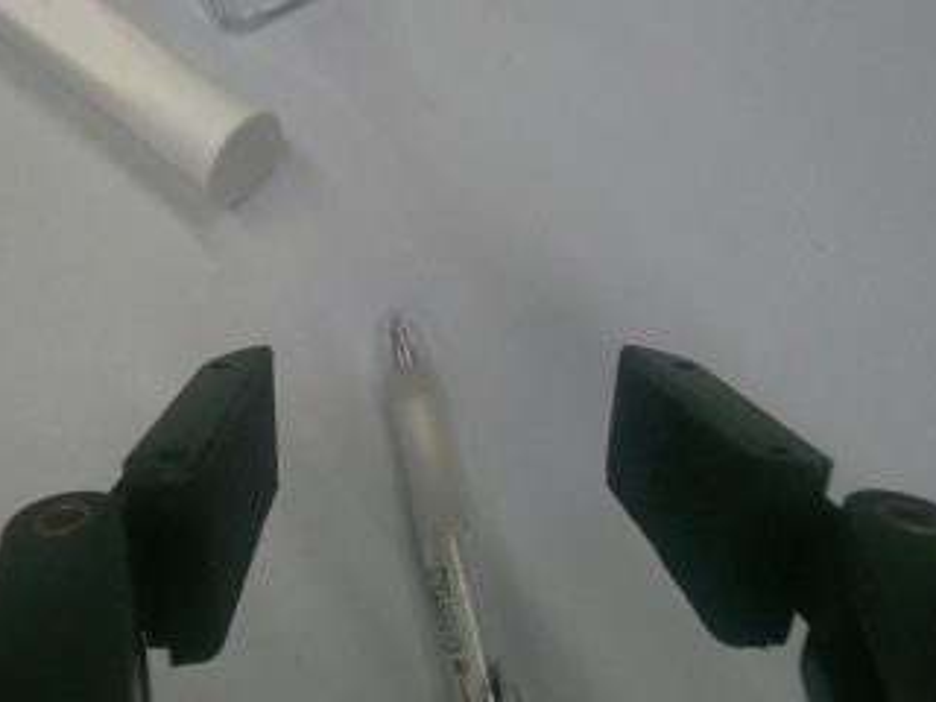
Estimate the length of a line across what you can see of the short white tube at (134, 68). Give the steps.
Actual span ≈ 2.2 cm
Endpoints: (102, 111), (155, 41)
Span in pixels = sqrt((155 - 102)^2 + (111 - 41)^2) = 88 px
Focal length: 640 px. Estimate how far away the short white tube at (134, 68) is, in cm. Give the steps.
Depth = focal length * actual span / span in pixels = 640 * 2.2 / 88 = 16.0 cm
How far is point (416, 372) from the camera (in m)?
0.162
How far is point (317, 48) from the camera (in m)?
0.186
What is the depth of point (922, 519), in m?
0.065
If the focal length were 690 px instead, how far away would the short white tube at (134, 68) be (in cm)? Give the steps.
Depth = focal length * actual span / span in pixels = 690 * 2.2 / 88 = 17.3 cm
